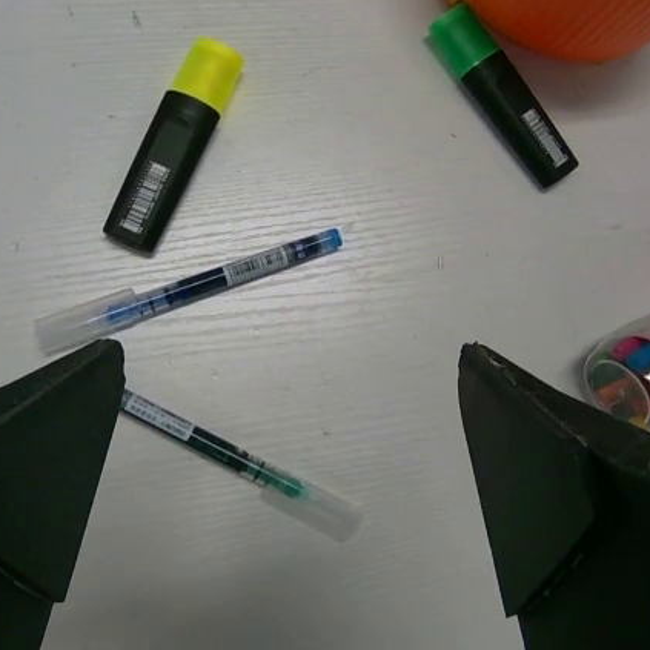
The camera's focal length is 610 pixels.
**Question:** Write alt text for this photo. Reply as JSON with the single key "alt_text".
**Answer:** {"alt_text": "Two highlighters and two thin pens lie on a pale tabletop, with dark gripper fingers at the lower left and right."}

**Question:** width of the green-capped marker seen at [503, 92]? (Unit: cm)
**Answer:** 2.7 cm

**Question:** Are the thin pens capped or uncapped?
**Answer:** Both thin pens have their clear caps on.

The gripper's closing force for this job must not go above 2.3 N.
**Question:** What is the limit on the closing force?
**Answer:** 2.3 N

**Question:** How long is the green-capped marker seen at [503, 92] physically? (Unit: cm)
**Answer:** 10.6 cm

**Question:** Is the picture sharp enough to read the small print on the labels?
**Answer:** No, the image is a little soft and the small print can't be read clearly.

